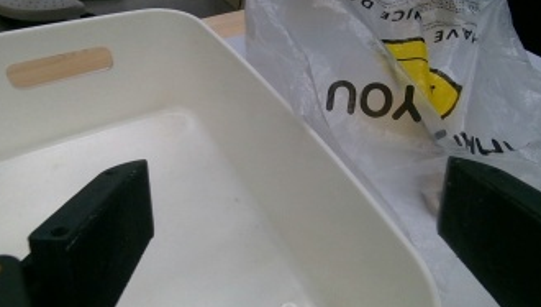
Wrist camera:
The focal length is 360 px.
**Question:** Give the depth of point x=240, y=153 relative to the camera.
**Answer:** 26.4 cm

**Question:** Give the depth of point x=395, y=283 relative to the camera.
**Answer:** 15.0 cm

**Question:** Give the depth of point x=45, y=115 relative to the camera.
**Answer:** 26.8 cm

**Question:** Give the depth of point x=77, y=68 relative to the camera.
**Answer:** 26.3 cm

